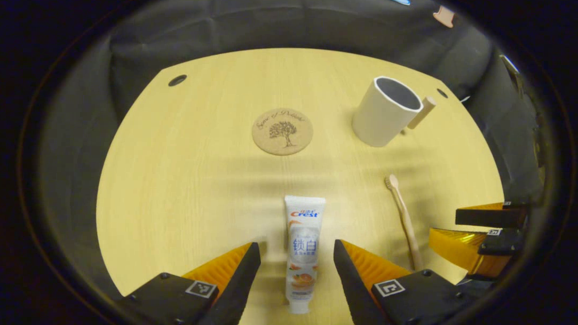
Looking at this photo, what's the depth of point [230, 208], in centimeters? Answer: Its depth is about 20.7 cm.
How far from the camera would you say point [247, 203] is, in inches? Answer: It's 8.4 in away.
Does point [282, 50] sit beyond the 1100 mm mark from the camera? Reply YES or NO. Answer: NO
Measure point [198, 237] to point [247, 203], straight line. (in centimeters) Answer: Roughly 8.9 cm in a straight line.
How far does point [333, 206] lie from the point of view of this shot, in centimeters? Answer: Roughly 22.2 cm from the viewpoint.
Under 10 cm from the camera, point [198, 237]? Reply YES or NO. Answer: NO
